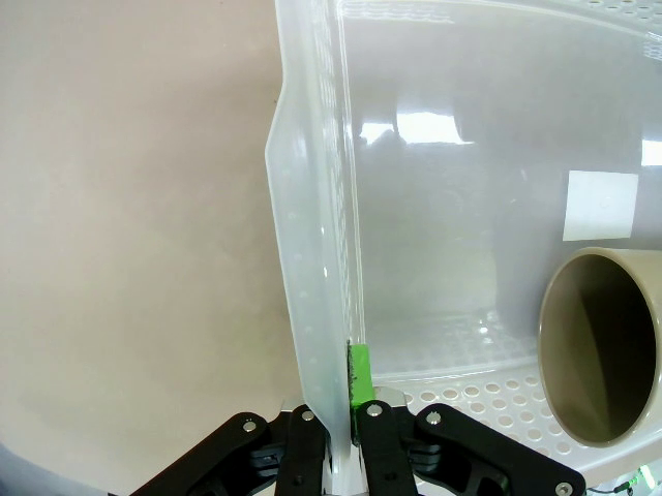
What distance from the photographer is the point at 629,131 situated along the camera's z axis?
147 millimetres

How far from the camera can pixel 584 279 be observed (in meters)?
0.169

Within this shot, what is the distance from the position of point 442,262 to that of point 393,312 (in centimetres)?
3.5

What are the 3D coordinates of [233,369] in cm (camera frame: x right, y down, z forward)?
(-5.3, 6.4, 19.5)

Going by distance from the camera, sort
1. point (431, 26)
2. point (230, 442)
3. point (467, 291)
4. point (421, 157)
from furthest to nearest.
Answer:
point (467, 291)
point (421, 157)
point (431, 26)
point (230, 442)

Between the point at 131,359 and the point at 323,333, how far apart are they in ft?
0.539

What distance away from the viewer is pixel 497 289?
0.183 m

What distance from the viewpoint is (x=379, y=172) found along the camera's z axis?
163 millimetres

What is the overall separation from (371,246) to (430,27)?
0.338 feet

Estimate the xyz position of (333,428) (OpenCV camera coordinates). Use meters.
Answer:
(0.001, 0.050, 0.098)

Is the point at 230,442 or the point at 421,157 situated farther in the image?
the point at 421,157

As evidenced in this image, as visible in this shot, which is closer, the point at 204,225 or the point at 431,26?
the point at 431,26

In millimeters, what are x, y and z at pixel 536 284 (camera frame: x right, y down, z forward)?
(112, 17, 182)

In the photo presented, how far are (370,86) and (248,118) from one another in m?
0.053

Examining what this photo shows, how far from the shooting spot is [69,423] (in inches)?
9.03

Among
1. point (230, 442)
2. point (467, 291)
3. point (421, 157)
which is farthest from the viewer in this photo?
point (467, 291)

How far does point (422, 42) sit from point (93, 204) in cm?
17.4

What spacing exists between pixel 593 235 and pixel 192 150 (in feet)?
0.686

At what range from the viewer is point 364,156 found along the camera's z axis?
0.526ft

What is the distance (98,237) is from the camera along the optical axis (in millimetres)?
172

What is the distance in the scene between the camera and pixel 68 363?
20.5 centimetres

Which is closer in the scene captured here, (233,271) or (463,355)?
(233,271)

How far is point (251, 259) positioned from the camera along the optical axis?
0.565 ft
